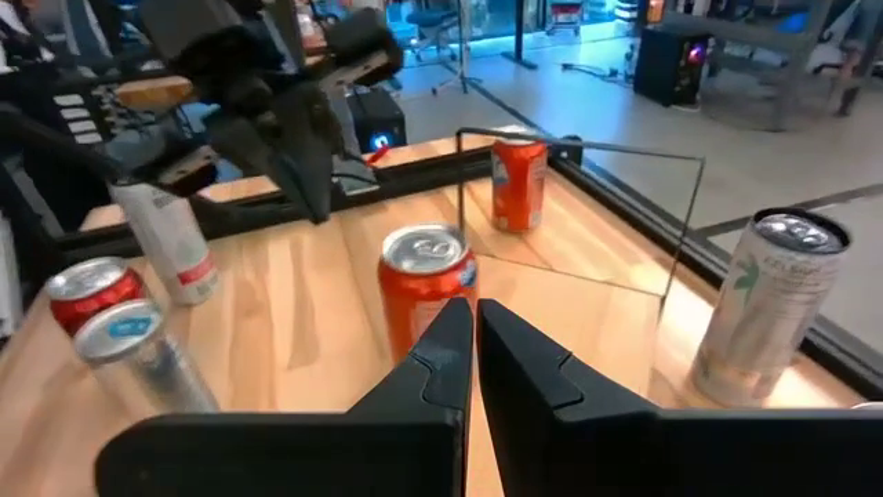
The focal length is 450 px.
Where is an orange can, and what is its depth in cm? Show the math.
Pixel: (519, 156)
Opposite edges: (493, 185), (542, 185)
Size in the image = 542 − 493 = 49 px
Real size ≈ 6.0 cm
Distance from the camera = focal length × real size / size in the image = 450 × 6.0 / 49 = 55.1 cm
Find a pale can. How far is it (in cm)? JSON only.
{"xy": [160, 218], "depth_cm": 44.8}
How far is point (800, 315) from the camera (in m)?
0.29
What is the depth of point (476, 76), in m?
4.40
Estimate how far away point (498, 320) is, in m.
0.09
